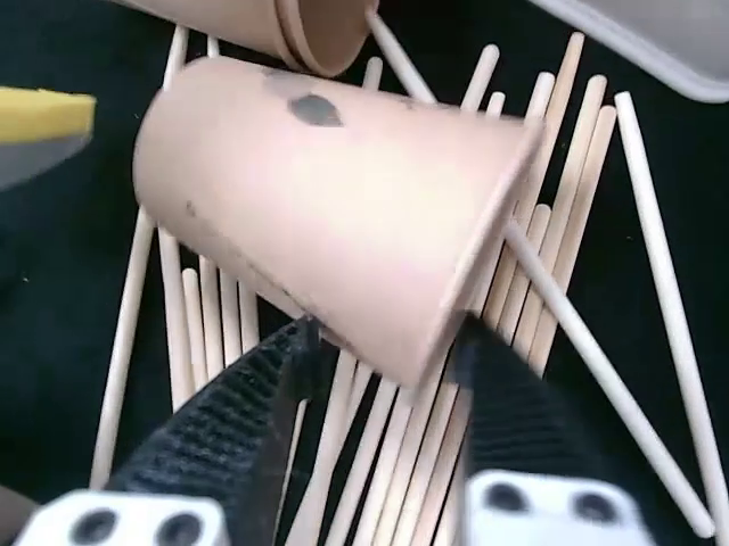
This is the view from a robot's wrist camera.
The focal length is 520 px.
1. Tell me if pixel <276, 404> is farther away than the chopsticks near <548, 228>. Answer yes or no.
No
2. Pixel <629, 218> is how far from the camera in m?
About 0.165 meters
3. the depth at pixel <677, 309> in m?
About 0.158 meters
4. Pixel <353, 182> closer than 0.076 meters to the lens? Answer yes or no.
No
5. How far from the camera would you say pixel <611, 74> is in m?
About 0.170 meters
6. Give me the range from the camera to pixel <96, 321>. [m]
About 0.177 meters
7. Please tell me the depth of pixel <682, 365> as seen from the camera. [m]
About 0.157 meters
